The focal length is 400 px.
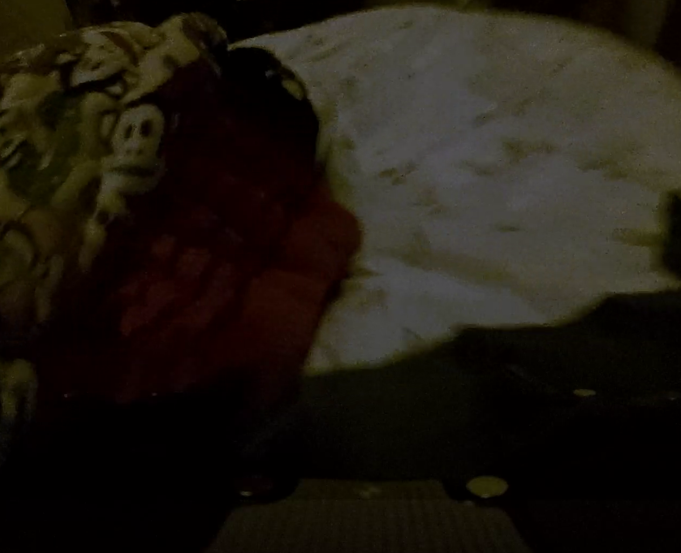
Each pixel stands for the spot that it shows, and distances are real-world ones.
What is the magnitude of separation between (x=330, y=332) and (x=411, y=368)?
0.312 ft

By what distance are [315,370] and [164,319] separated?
117mm

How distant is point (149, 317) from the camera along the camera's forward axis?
0.828ft

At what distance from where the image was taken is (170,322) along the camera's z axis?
0.256 meters

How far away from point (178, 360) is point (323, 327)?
12.3 cm

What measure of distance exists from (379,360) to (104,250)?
212mm

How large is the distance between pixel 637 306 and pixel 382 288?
0.672ft

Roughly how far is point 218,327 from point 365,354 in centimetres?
11.0

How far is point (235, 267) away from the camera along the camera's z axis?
287mm

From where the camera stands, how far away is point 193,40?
269 millimetres

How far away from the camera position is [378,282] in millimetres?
345

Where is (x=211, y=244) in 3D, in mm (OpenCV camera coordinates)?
(-94, -23, 280)

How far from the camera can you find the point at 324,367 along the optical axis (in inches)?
11.66

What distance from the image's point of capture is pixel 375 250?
14.72 inches

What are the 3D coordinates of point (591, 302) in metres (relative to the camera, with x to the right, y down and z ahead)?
(0.192, 0.020, 0.266)

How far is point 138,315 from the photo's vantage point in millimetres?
251

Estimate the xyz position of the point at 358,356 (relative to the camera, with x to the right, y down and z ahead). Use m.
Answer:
(0.013, 0.060, 0.300)

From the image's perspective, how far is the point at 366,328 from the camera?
317mm
